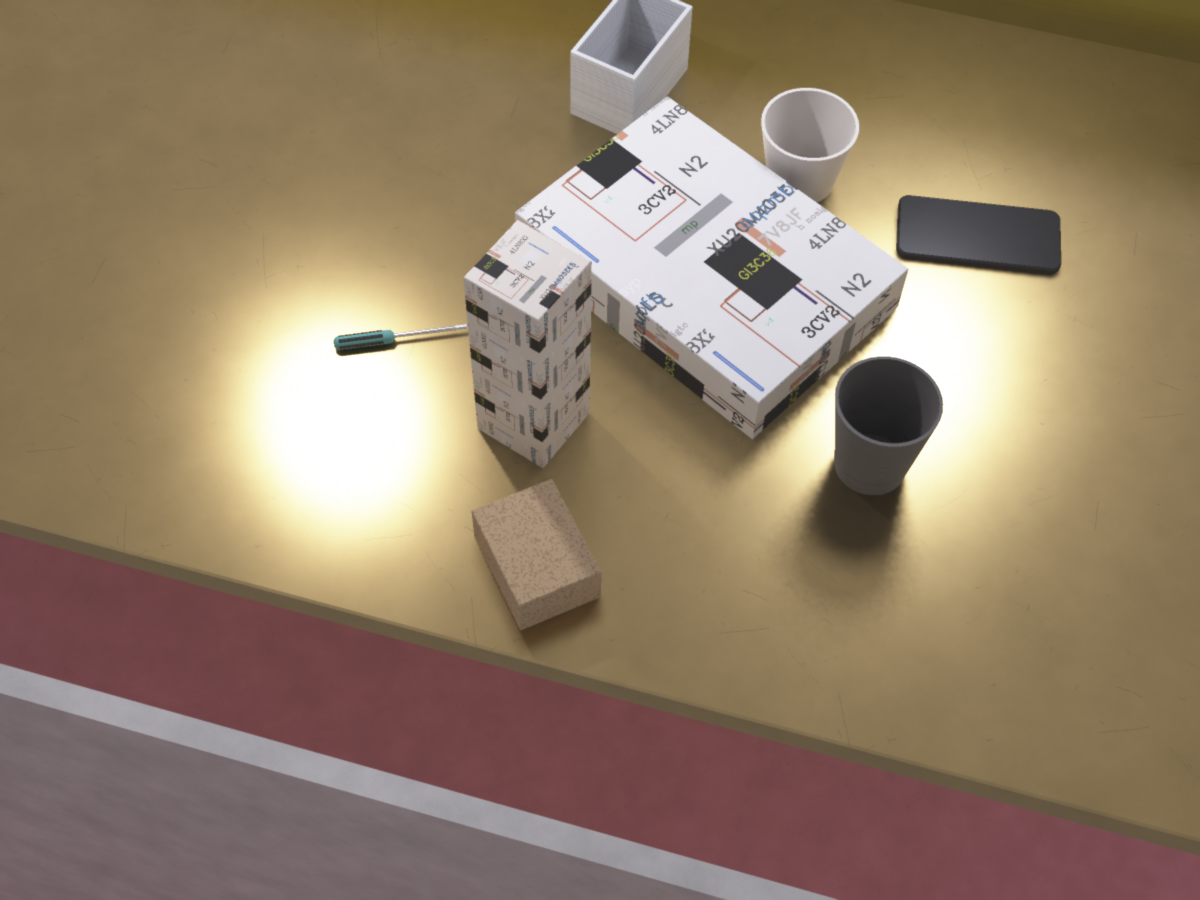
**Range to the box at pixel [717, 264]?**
4.7ft.

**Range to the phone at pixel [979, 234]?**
5.0ft.

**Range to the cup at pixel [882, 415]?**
4.5ft.

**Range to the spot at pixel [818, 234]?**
4.8ft.

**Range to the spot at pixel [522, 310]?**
4.0ft.

